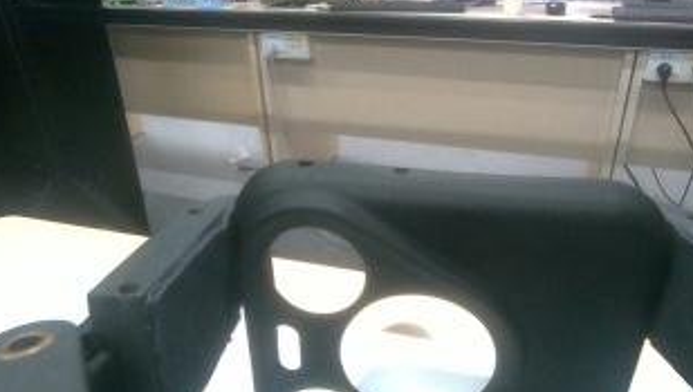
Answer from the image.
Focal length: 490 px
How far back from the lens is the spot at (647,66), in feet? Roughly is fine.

4 feet

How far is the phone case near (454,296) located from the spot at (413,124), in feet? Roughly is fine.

5 feet

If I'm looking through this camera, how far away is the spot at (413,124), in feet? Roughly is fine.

5 feet

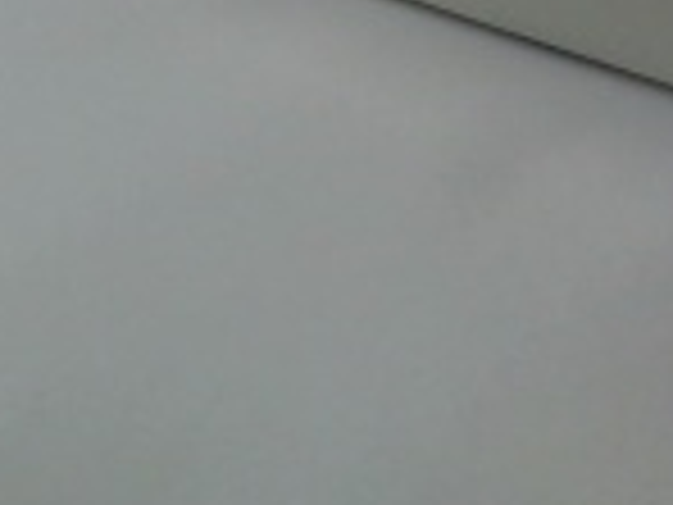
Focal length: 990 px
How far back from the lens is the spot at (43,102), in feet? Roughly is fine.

1 foot

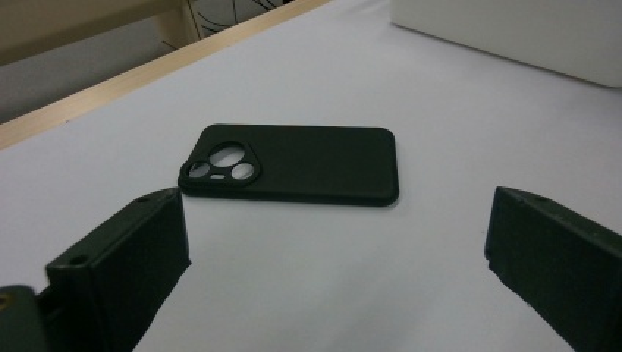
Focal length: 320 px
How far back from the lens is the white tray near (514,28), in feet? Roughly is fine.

1 foot

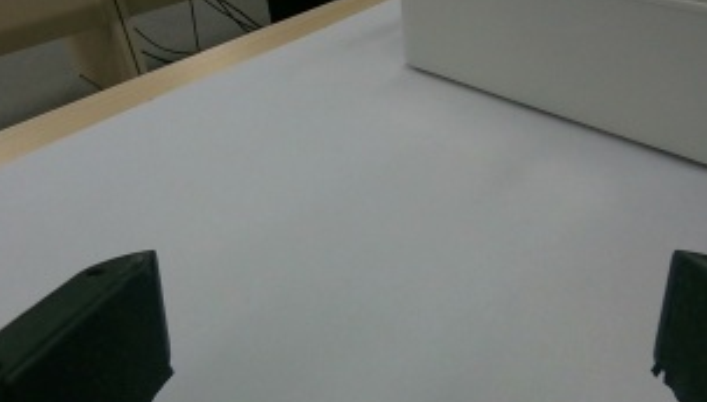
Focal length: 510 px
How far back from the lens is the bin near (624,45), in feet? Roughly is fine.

1 foot

